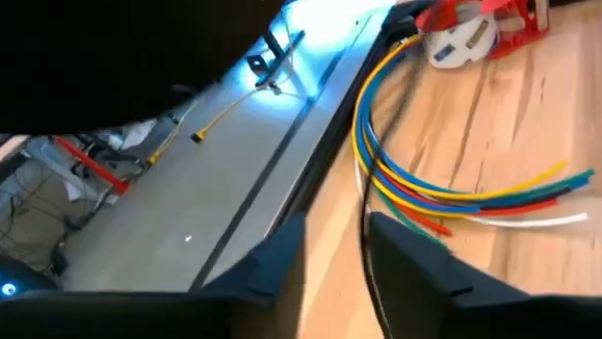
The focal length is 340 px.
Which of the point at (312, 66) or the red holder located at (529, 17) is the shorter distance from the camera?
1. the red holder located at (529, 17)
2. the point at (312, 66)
1
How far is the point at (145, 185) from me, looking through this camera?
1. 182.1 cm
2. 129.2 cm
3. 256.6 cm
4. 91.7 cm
3
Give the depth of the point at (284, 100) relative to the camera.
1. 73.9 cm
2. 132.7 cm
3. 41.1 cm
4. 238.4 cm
4
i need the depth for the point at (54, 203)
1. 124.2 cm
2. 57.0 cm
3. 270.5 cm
3
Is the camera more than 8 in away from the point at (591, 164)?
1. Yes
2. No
1
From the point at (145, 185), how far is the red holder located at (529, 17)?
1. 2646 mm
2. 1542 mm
1
